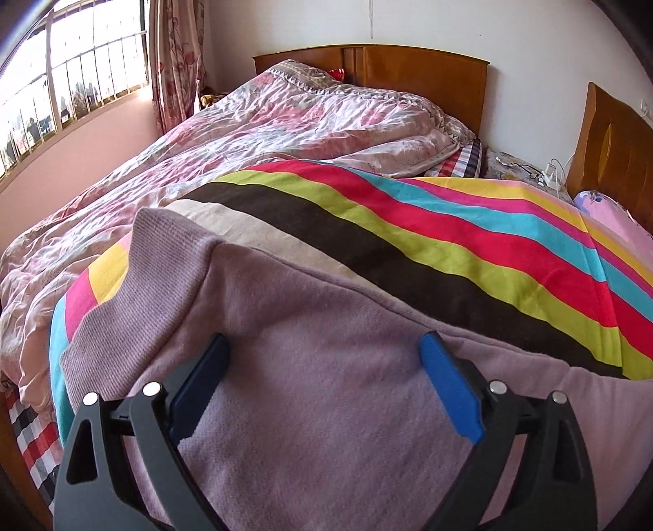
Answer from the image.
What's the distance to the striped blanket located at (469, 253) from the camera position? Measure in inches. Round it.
7 in
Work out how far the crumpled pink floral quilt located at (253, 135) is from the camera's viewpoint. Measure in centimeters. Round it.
93 cm
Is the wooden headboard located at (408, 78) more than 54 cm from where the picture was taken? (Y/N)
Y
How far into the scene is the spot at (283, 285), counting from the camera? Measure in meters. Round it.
0.11 m
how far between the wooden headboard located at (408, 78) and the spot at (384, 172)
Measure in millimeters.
909 mm
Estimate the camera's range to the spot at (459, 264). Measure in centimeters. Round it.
17 cm
